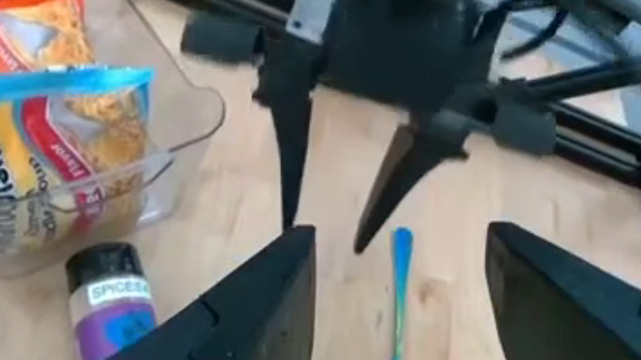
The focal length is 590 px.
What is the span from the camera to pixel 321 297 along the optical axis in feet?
1.470

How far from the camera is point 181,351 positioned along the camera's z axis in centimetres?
6.3

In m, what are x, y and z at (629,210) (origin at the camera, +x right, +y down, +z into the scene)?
(0.336, 0.034, 0.626)

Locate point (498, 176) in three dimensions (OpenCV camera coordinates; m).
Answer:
(0.180, -0.004, 0.587)

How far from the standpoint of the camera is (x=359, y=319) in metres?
0.447

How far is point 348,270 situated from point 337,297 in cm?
2.6

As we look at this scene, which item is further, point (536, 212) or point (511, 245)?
point (536, 212)

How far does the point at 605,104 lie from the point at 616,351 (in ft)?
2.437

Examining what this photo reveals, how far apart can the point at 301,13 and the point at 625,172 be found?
400mm

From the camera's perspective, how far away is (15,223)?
335 millimetres

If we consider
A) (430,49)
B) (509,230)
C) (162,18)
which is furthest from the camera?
(162,18)

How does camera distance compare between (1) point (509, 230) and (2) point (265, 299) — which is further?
(1) point (509, 230)

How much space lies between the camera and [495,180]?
1.918 feet

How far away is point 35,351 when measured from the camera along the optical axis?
366 mm

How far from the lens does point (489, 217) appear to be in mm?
550

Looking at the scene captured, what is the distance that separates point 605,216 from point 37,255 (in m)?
0.530

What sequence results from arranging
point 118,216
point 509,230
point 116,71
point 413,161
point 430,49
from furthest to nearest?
point 118,216, point 116,71, point 413,161, point 430,49, point 509,230

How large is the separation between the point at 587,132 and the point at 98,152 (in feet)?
1.763

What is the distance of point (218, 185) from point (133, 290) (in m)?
0.134

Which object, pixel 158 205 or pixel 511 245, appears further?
pixel 158 205

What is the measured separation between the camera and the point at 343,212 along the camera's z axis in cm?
49.9

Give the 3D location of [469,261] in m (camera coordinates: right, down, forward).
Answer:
(0.131, 0.071, 0.513)

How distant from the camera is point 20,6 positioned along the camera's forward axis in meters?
0.385
